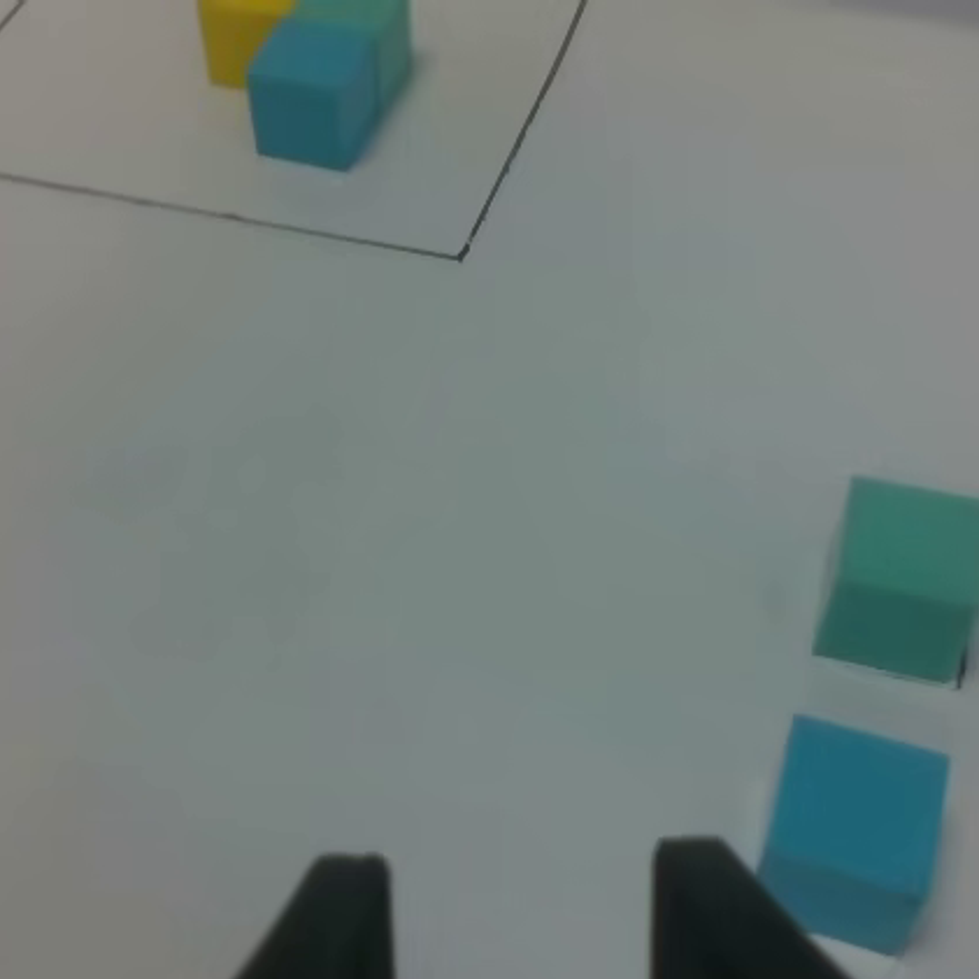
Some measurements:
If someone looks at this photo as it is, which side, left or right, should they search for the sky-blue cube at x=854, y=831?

right

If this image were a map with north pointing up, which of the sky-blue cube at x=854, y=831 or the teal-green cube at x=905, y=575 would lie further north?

the teal-green cube

